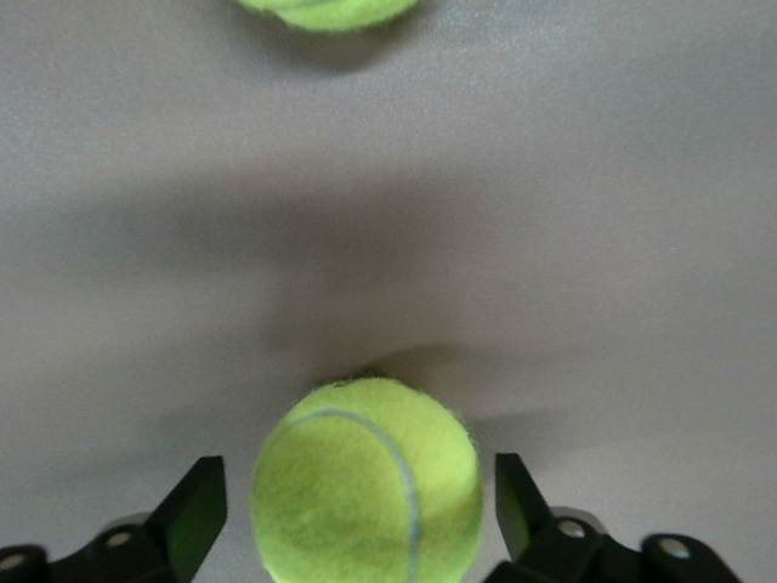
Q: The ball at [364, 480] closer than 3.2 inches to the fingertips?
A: yep
